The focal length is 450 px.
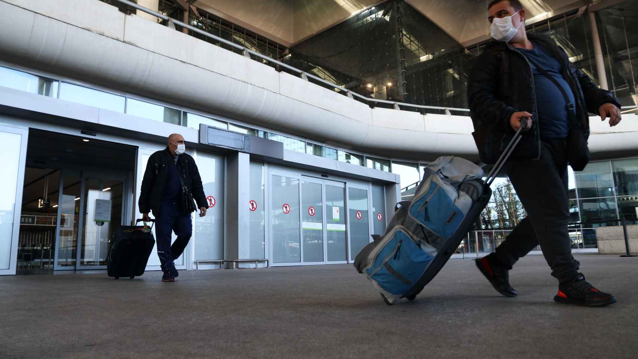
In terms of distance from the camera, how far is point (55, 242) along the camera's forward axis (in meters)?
11.5

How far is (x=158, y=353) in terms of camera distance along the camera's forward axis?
4.53ft

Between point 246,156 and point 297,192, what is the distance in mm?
2422

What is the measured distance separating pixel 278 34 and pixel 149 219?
18834 mm

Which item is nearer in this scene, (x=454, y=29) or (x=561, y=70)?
(x=561, y=70)

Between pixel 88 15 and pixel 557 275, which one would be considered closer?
pixel 557 275

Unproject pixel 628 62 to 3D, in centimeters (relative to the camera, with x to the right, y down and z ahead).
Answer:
(1634, -616, 2356)

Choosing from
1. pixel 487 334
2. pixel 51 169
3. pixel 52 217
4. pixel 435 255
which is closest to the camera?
pixel 487 334

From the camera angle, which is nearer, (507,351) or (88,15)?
(507,351)

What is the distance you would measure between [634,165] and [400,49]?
12794 mm

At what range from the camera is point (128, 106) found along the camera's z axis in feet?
33.5

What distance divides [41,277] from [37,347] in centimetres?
706

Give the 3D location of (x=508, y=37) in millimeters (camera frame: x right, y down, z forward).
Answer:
(1158, -866, 2727)

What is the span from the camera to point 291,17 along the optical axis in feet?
75.0

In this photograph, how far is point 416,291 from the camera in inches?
98.5

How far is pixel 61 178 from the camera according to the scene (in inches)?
467

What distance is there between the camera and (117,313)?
94.0 inches

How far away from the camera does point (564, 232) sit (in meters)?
2.35

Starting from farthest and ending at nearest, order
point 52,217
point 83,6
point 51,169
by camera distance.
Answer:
point 52,217, point 51,169, point 83,6

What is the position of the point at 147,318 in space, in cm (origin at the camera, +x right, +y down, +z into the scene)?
(-85, 68, 221)

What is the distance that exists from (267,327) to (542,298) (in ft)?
5.70

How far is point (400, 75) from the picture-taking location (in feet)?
65.7

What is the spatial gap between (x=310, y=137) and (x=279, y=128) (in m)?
1.44
